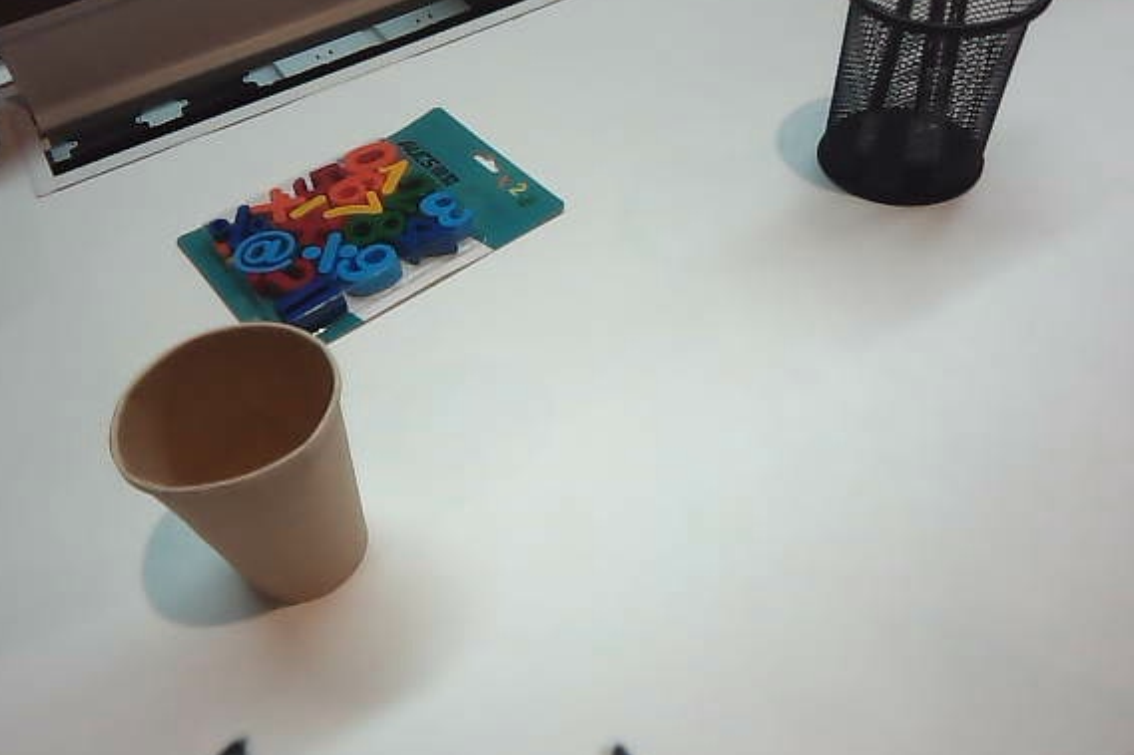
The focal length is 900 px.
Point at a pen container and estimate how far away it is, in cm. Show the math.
Location: (933, 64)
Opposite edges: (839, 55), (1006, 81)
Apparent span = sqrt((1006 - 839)^2 + (81 - 55)^2) = 169 px
Actual span: about 7.6 cm
Depth = focal length * actual span / apparent span = 900 * 7.6 / 169 = 40.5 cm
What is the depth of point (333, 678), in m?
0.334
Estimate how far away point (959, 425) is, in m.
0.375
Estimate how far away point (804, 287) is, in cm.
43.4
